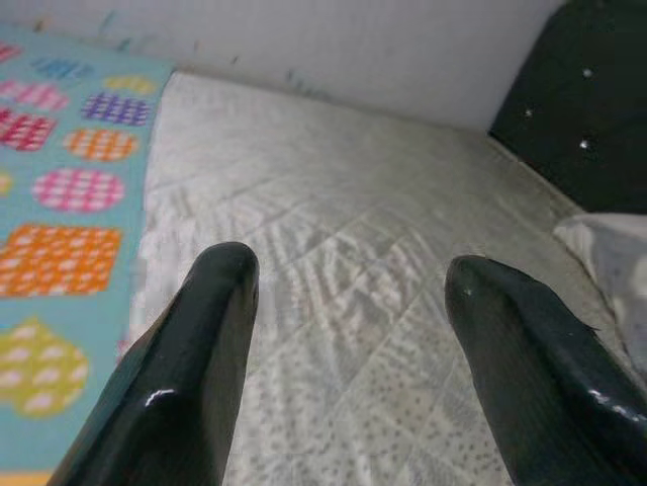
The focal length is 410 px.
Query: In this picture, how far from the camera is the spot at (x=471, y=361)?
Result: About 9.5 centimeters from the camera.
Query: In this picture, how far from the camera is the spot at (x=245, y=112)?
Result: About 111.9 centimeters from the camera.
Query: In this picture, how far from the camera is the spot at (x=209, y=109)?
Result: About 106.6 centimeters from the camera.
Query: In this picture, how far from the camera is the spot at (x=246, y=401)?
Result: About 44.9 centimeters from the camera.
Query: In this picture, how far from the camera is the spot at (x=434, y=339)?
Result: About 61.2 centimeters from the camera.
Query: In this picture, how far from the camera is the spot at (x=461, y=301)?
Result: About 9.8 centimeters from the camera.
